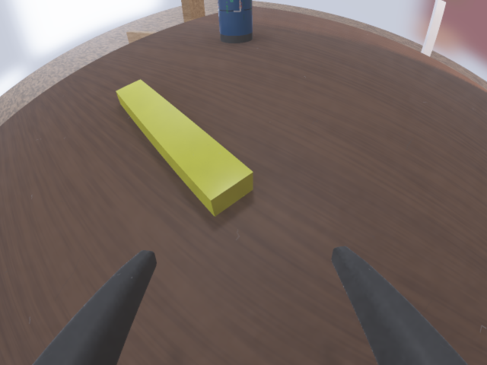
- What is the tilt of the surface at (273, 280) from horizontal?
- 0°
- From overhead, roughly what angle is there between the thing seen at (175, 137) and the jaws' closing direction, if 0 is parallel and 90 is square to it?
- 51°
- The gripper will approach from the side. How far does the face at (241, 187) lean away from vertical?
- 0°
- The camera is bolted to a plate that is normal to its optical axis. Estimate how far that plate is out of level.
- 39°
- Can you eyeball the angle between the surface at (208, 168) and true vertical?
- 90°
